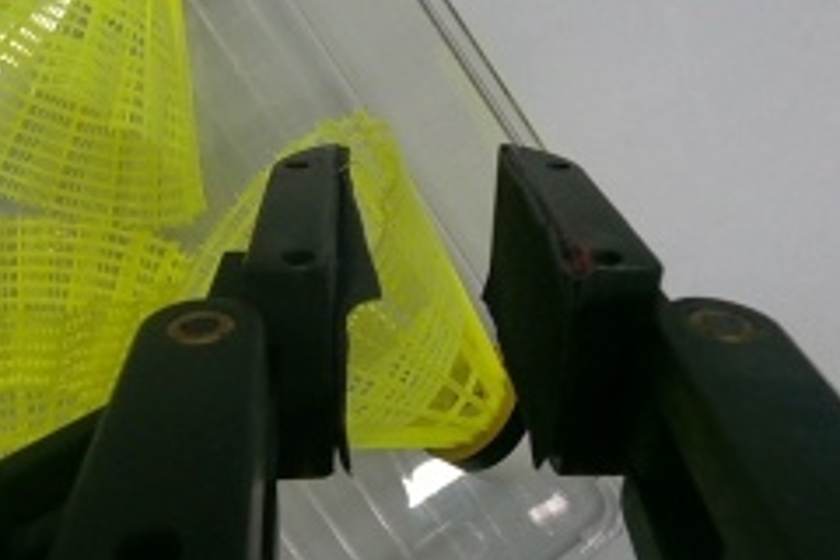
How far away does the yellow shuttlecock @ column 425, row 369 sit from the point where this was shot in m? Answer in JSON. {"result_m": 0.137}
